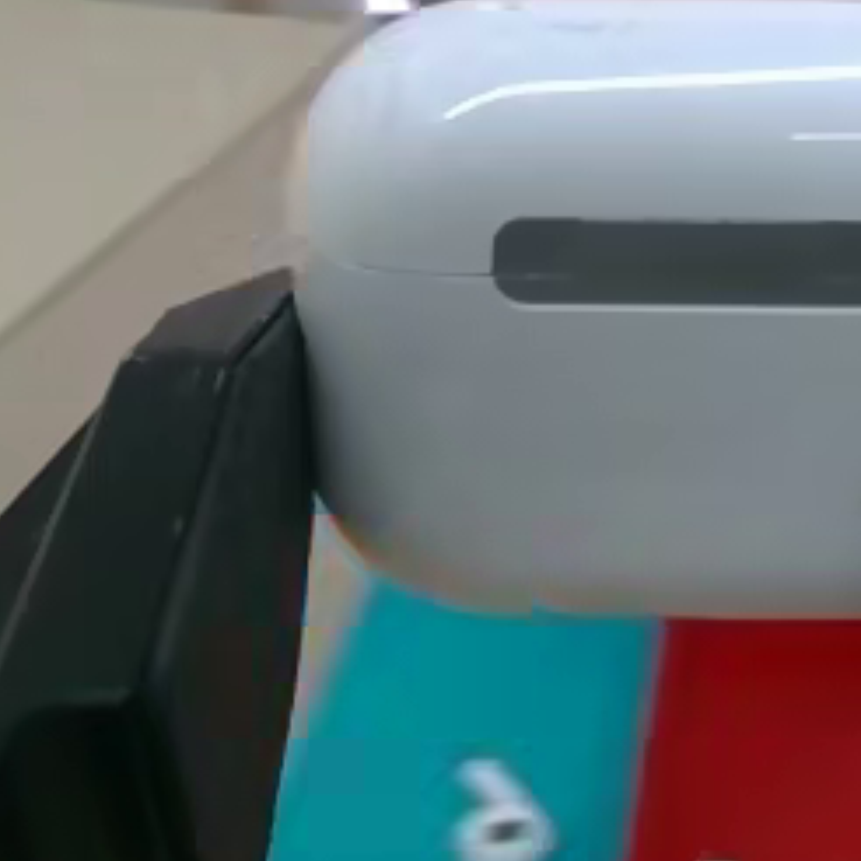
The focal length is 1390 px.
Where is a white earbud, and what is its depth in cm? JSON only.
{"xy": [505, 838], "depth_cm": 27.4}
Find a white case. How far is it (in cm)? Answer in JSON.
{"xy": [684, 288], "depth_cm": 8.5}
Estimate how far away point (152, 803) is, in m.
0.06
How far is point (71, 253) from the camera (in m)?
0.54
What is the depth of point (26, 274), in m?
0.52
